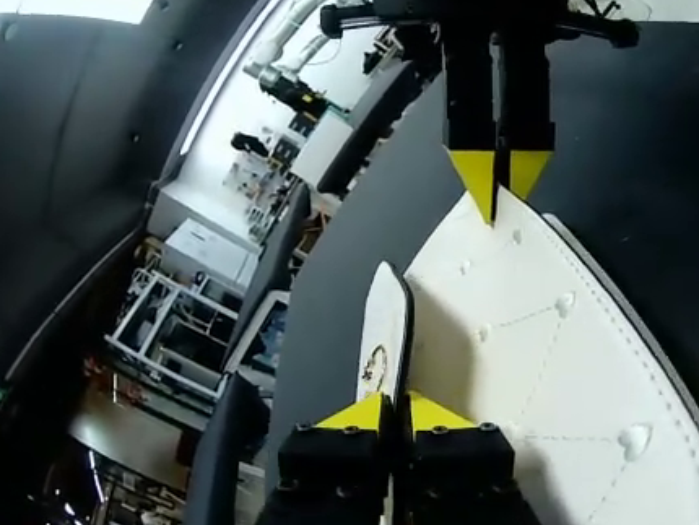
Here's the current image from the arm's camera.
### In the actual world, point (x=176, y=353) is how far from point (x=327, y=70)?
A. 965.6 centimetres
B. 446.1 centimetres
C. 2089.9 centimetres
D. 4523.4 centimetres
B

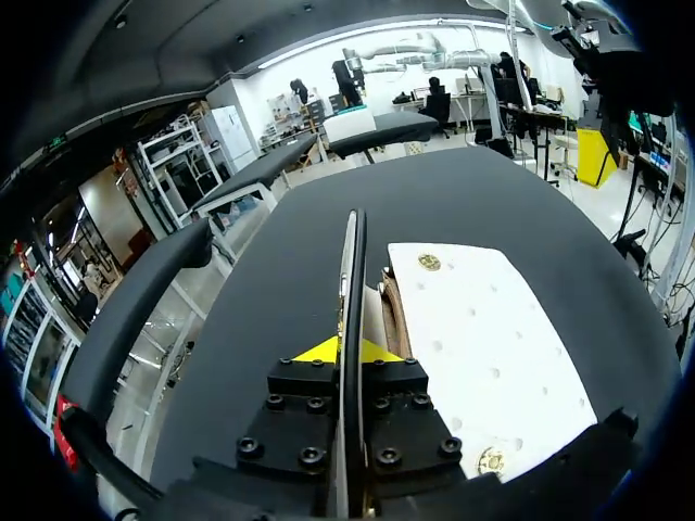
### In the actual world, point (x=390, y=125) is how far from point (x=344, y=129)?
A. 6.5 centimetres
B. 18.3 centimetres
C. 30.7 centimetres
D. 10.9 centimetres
C

